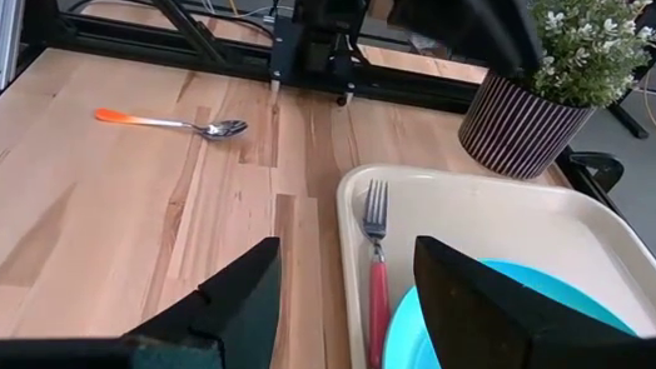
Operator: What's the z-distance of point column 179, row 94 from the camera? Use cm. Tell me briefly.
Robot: The distance between the lens and point column 179, row 94 is 50.5 centimeters.
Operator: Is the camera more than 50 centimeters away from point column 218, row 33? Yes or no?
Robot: Yes.
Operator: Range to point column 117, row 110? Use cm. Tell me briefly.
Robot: Point column 117, row 110 sits 45.7 centimeters from the camera.
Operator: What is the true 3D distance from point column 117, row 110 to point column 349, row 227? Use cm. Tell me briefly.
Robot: The distance from point column 117, row 110 to point column 349, row 227 is 30.1 centimeters.
